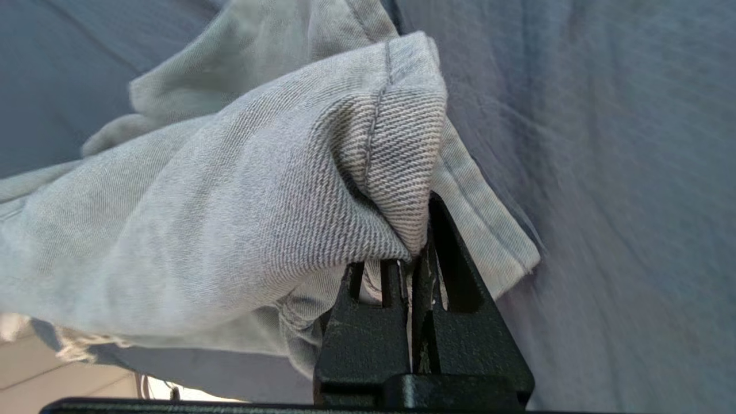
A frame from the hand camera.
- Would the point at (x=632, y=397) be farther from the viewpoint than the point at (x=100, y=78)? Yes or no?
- no
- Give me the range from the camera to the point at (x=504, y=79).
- 23.2 centimeters
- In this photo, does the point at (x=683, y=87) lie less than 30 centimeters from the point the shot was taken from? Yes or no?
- yes
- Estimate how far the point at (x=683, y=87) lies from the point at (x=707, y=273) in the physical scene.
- 9.9 centimeters
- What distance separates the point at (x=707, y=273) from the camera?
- 19.4 centimeters
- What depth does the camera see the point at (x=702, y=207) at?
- 19.3 centimeters
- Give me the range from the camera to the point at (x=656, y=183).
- 20.0 centimeters
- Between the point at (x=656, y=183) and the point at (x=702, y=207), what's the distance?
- 2.4 centimeters
